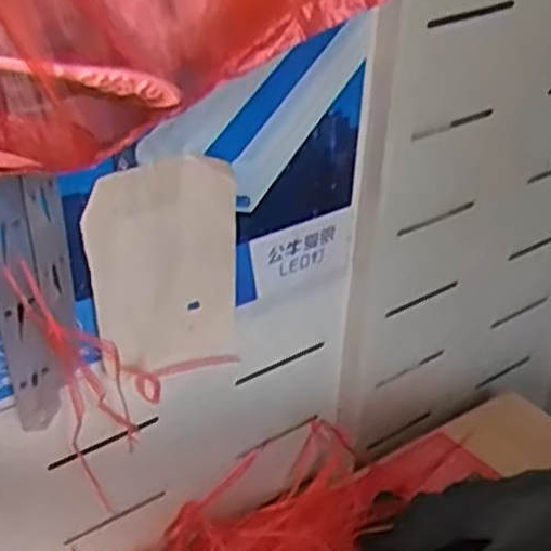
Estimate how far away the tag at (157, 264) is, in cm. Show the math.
Edge pixels: (157, 160), (157, 369)
True span ≈ 13.4 cm
Apparent span = 369 - 160 = 209 px
Focal length ≈ 800 px
Depth = focal length * true span / apparent span = 800 * 13.4 / 209 = 51.3 cm
